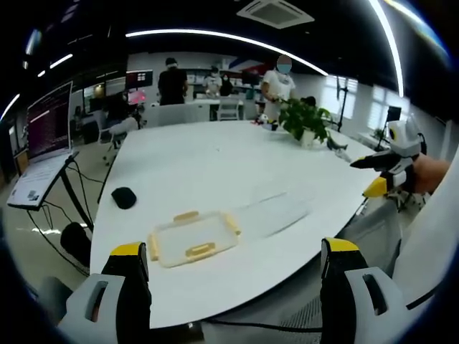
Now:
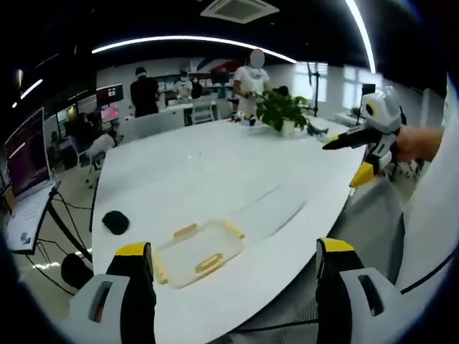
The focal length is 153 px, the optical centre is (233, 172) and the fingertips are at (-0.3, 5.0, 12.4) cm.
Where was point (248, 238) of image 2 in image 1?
[244, 235]
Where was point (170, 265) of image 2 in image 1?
[163, 245]
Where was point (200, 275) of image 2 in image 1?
[190, 259]
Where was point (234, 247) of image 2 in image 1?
[228, 241]
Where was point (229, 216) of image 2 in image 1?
[230, 212]
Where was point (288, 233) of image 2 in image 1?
[287, 237]
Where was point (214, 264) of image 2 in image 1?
[204, 251]
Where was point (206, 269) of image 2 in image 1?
[197, 254]
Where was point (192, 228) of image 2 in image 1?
[192, 216]
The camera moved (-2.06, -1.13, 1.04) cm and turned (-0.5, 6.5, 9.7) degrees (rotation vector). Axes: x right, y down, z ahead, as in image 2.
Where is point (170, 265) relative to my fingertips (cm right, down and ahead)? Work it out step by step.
Match in image 1: (163, 245)
Lens distortion: too large to triangulate
Estimated depth ~ 24.7 cm
Right of the camera ~ -12.8 cm
Down from the camera ~ 18.7 cm
From the fingertips = (right, down, depth) - fingertips = (-12.8, 18.7, 24.7) - (-0.3, 5.0, 12.4) = (-12.5, 13.7, 12.3) cm
Between the fingers? no
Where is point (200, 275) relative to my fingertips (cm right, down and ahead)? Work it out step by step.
Match in image 1: (190, 259)
Lens distortion: too large to triangulate
Estimated depth ~ 23.0 cm
Right of the camera ~ -6.1 cm
Down from the camera ~ 19.0 cm
From the fingertips = (right, down, depth) - fingertips = (-6.1, 19.0, 23.0) - (-0.3, 5.0, 12.4) = (-5.8, 14.0, 10.6) cm
Between the fingers? no
